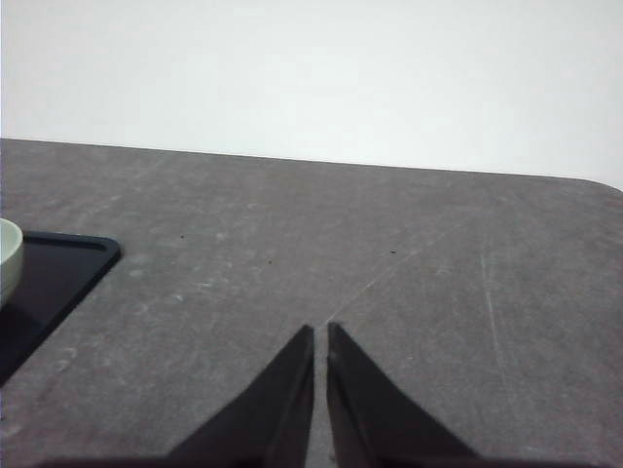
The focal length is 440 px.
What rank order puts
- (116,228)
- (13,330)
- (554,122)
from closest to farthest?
(13,330) → (116,228) → (554,122)

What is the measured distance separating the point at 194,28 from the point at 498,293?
1.806ft

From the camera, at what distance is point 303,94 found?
0.682m

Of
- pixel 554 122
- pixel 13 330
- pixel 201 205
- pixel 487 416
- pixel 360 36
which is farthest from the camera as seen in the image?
pixel 554 122

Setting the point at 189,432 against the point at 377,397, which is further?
the point at 189,432

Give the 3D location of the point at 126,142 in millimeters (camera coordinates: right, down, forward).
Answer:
(-318, -148, 727)

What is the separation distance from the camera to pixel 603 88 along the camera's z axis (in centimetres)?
66.1

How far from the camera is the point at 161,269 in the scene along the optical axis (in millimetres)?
411

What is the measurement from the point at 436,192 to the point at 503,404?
0.386 metres

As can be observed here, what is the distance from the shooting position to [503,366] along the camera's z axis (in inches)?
12.90

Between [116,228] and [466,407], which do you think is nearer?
[466,407]

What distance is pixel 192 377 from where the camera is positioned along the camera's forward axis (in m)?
0.299

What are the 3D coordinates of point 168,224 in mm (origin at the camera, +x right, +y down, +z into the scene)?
(-169, -9, 494)

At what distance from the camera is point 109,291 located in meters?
0.378

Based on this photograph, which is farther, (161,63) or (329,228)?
(161,63)

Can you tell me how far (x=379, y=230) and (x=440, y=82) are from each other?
0.294 meters

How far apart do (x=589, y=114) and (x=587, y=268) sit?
1.093 ft

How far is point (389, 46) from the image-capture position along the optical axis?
0.647 metres

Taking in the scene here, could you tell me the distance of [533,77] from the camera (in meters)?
0.659

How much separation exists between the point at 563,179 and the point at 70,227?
71.7cm

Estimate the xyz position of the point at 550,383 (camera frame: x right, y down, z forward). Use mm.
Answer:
(164, 107, 315)

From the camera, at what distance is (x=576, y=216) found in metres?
0.588

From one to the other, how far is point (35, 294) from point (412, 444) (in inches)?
15.00
